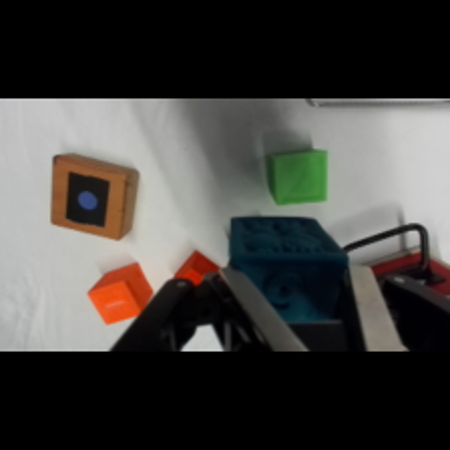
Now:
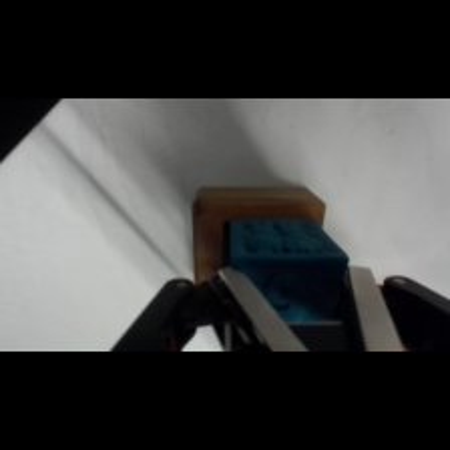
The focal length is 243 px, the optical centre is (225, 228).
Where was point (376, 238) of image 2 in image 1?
[179, 212]
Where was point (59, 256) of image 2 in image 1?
out of view
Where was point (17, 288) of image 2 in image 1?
out of view
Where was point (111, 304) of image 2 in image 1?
[5, 220]
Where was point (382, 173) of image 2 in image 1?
[181, 172]
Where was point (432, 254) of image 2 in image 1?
[213, 230]
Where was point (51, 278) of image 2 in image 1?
out of view
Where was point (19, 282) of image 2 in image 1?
out of view
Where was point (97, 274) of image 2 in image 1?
out of view
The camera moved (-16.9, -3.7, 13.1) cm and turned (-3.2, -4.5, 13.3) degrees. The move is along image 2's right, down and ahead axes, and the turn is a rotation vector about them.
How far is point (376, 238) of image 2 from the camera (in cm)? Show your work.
Same point in image 1: (179, 212)
Lens distortion: small
Without the rotation = (179, 212) rotated by (3.2, 4.5, -13.3) degrees = (194, 207)
Parallax in x = 194 − 376 = -182 px
Pixels from centre = 194 − 225 = -31 px
Depth = (focal length × move right − pixels from centre × move ahead) ÷ parallax = (243 × (-16.9) − (-31) × 13.1) ÷ (-182) = (-4106.7 − (-406.1)) ÷ (-182) = -3700.6 ÷ (-182) = 20.3 cm
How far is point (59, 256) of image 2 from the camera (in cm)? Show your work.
Same point in image 1: out of view, so can't triangulate
Estimated depth ≈ 21.8 cm
